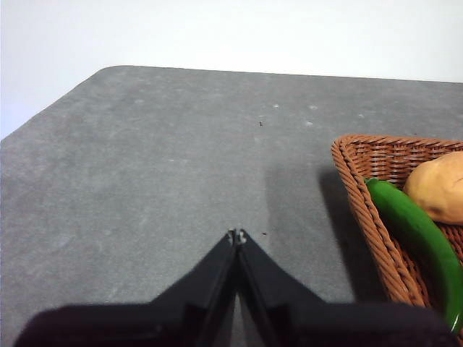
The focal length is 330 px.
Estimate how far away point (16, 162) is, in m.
0.380
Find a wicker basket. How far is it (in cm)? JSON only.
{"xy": [383, 157], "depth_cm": 34.2}
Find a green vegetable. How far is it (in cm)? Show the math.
Position in the image: (415, 230)
Edges: (414, 254), (443, 236)
Size in the image = √((443 - 414)² + (254 - 236)²) = 34 px
Real size ≈ 2.5 cm
Distance from the camera = focal length × real size / size in the image = 330 × 2.5 / 34 = 24.3 cm
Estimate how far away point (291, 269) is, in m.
0.269
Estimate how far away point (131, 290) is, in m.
0.245
